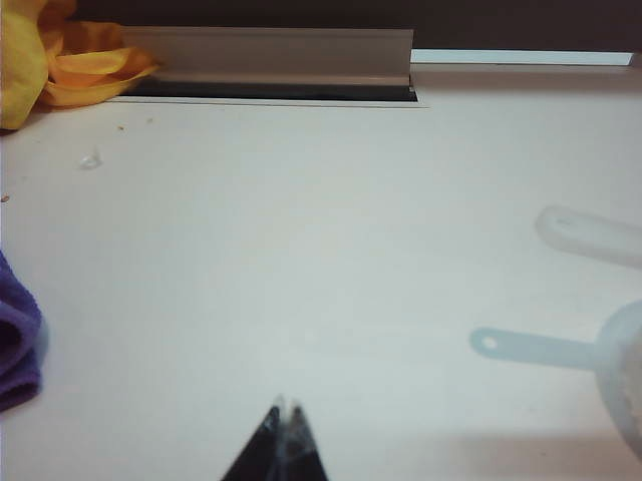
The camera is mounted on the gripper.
- Can you tell how far the purple cloth @ 21,318 is from the camera?
- 23.6 cm
- How much left-right adjustment before the fingers are lined up with the purple cloth @ 21,318?
- left by 15.1 cm
